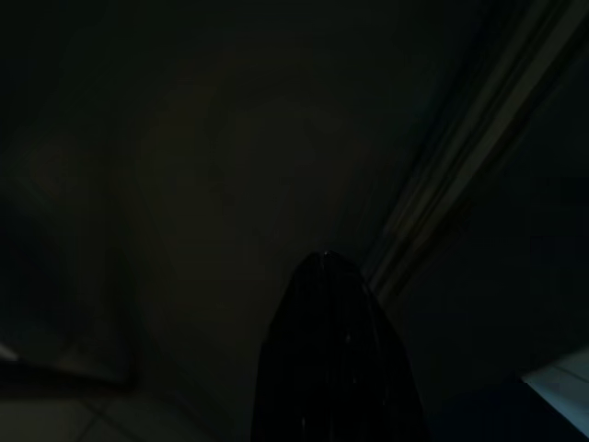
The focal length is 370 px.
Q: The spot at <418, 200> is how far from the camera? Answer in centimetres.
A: 9.5 cm
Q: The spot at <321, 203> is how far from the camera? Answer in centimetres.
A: 11.1 cm
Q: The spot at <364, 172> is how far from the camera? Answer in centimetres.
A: 10.1 cm
